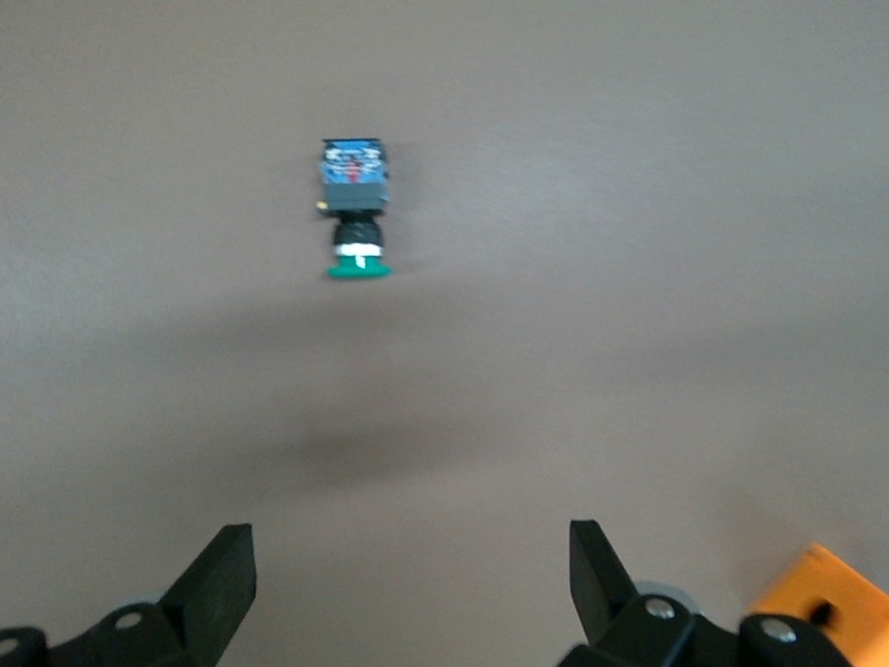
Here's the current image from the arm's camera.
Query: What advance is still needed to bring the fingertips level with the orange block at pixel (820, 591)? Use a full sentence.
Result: Projected onto the approach axis, the distance from the fingertips to the orange block at pixel (820, 591) comes to 165 millimetres.
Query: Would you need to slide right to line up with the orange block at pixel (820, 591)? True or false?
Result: true
